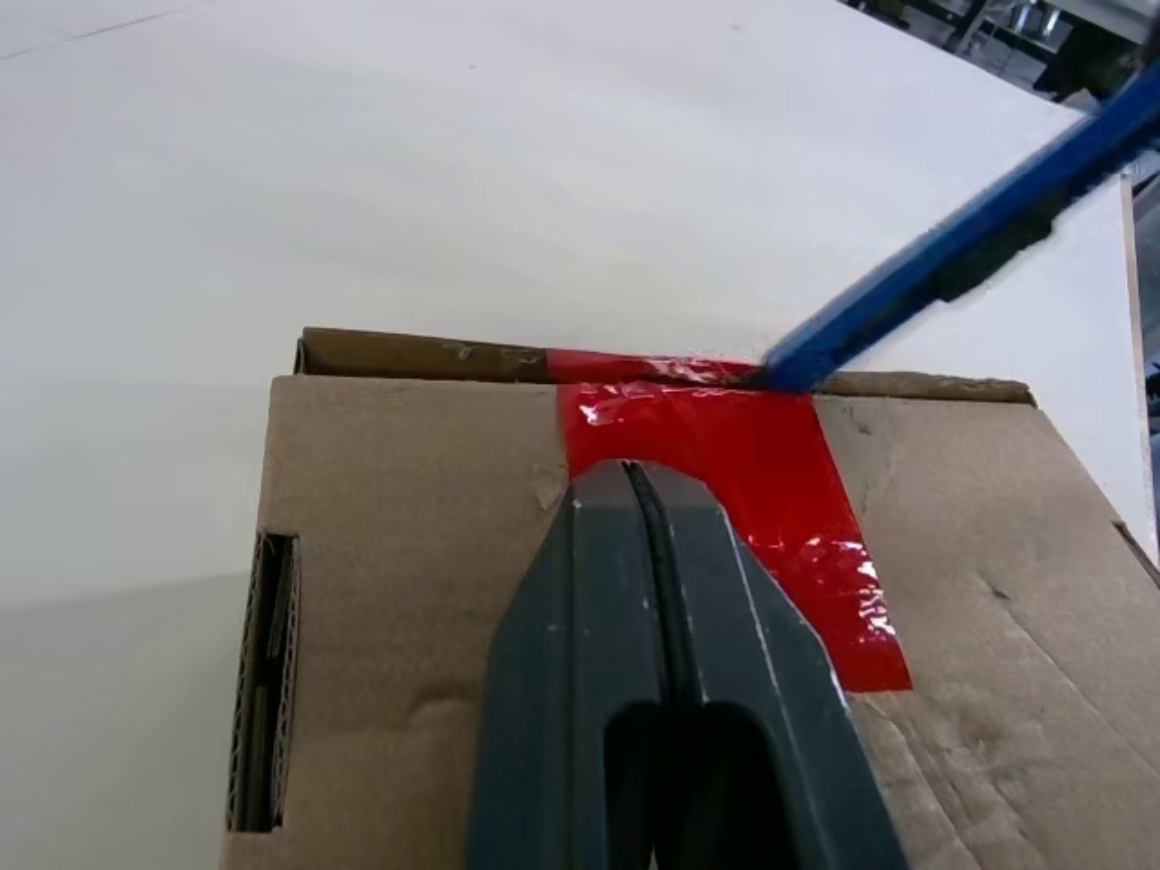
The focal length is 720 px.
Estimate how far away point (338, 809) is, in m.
0.074
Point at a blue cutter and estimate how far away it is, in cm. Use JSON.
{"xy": [948, 261], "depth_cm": 10.8}
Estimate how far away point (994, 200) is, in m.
0.100
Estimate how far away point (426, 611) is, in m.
0.090
